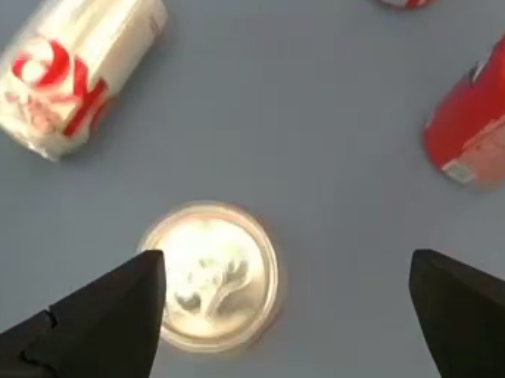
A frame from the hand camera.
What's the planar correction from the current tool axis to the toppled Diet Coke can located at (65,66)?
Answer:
left by 108 mm; up by 29 mm
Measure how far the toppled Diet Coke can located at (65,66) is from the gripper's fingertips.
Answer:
202 mm
